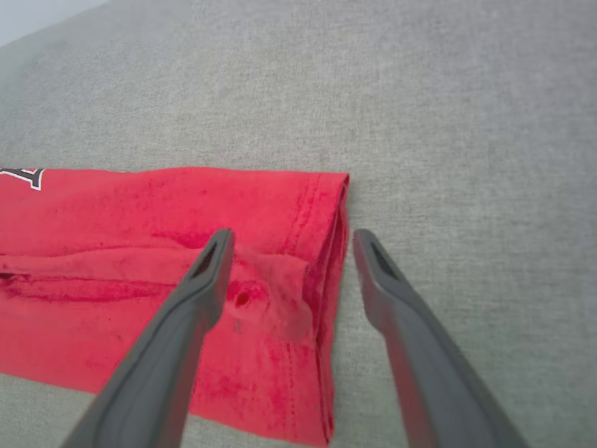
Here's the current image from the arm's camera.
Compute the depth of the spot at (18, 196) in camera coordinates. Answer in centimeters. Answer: Looks like 22.6cm.
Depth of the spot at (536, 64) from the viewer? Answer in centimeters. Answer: 16.3cm from the camera.
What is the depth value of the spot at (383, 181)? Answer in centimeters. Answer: 16.0cm.
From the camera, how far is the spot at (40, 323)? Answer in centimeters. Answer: The spot at (40, 323) sits about 18.3cm away.
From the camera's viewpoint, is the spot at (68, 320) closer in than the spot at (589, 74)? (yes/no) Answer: No
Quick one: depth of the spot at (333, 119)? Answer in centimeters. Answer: It's roughly 18.1cm from the lens.
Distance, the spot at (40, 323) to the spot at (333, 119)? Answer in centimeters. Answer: It's about 22.3cm.
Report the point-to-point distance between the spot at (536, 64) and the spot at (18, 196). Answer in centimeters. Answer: approx 36.2cm
